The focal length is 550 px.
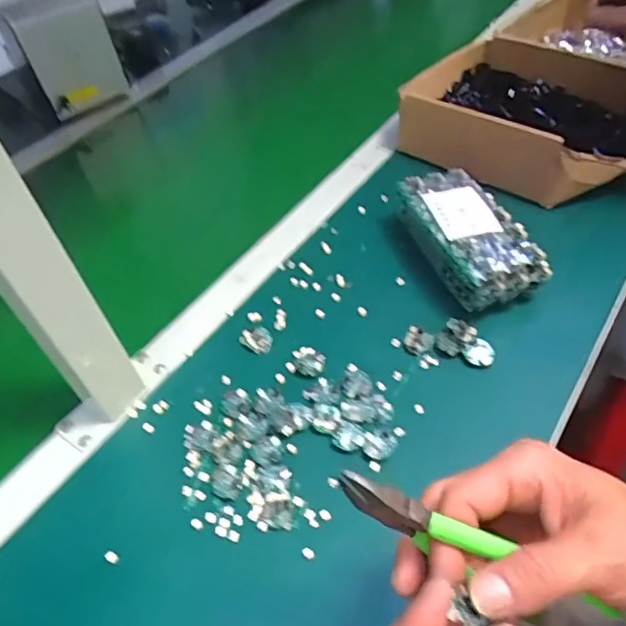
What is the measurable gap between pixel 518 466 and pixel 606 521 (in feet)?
0.136

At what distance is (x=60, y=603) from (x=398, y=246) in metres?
0.407

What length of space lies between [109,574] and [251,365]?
190mm

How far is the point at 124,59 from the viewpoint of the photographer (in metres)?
0.941

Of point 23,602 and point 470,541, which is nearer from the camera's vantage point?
point 470,541

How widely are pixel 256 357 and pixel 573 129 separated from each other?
0.453m

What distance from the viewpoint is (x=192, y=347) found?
0.507 m

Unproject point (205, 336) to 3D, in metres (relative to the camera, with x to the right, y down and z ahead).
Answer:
(-0.100, 0.022, 0.516)

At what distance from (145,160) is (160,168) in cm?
5.6

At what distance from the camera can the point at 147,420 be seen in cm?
45.8

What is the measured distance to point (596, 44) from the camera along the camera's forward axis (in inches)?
29.67

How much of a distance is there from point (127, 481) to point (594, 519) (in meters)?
0.324

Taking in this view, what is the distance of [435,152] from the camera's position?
62.9 centimetres

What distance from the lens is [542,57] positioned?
0.658 m

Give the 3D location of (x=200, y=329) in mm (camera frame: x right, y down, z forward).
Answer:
(-105, 15, 517)

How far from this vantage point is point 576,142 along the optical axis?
610 mm

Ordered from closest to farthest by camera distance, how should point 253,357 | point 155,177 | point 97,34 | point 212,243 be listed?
point 253,357 → point 97,34 → point 155,177 → point 212,243

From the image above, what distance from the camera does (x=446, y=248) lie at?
48.5 centimetres

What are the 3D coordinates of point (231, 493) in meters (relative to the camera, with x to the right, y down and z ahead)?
(-0.059, 0.132, 0.404)

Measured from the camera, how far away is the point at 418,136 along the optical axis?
0.625 meters

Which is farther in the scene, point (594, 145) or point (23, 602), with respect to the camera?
point (594, 145)

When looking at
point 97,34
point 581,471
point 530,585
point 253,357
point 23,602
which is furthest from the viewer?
point 97,34

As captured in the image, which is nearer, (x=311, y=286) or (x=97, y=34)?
(x=311, y=286)
